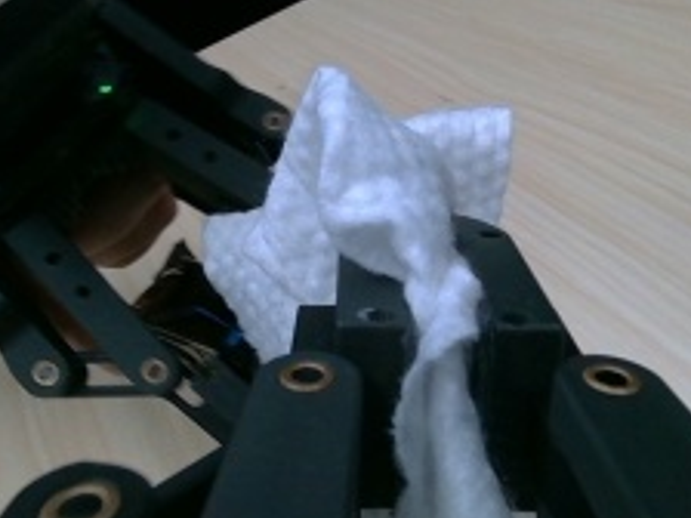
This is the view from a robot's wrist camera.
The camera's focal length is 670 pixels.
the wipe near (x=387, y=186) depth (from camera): 8.7 cm
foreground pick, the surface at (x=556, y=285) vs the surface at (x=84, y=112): the surface at (x=84, y=112)
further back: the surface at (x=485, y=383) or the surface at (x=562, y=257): the surface at (x=562, y=257)
